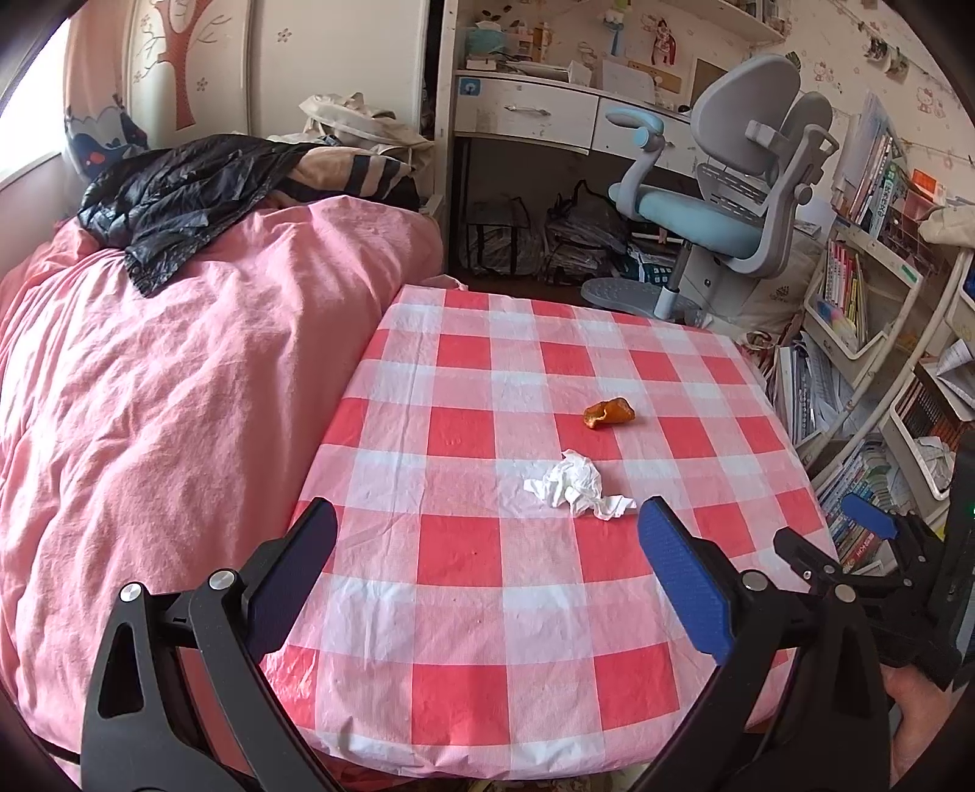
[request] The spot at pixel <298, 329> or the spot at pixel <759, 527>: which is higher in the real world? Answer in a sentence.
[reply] The spot at pixel <298, 329> is higher.
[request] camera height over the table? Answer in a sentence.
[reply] The camera is at 0.241 m.
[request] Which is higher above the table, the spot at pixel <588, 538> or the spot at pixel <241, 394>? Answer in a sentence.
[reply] The spot at pixel <241, 394> is higher.
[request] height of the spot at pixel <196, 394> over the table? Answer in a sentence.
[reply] Its height is 0.056 m.
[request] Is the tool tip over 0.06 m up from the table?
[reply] Yes
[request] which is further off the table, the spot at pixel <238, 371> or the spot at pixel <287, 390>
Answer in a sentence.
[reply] The spot at pixel <238, 371> is higher.
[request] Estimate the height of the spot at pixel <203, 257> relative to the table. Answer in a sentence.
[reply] Its height is 0.072 m.
